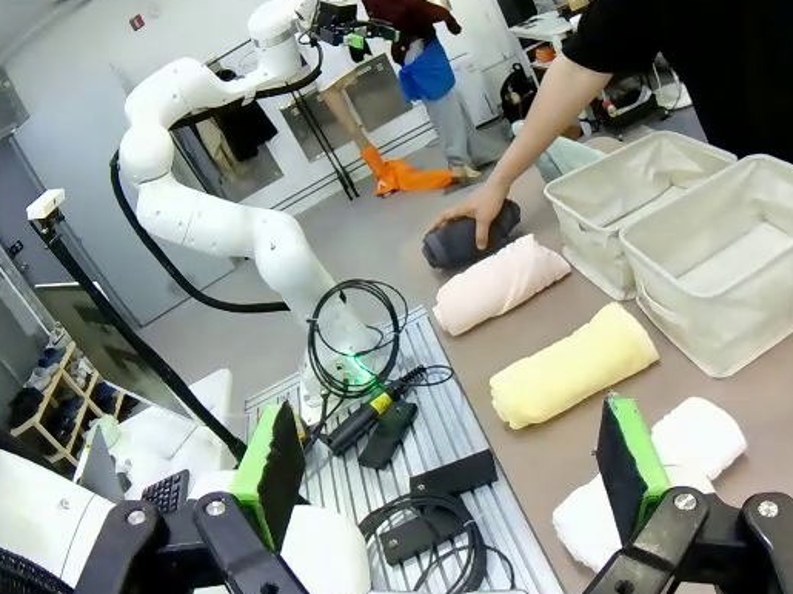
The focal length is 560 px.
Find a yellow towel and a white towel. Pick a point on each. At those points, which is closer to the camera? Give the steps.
Yellow towel: at (610, 350), depth ≈ 69.3 cm
White towel: at (698, 439), depth ≈ 51.8 cm
Compare the depths: 51.8 < 69.3
Answer: white towel
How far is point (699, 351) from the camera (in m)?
0.65
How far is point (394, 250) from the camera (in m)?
3.23
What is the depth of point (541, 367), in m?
0.70
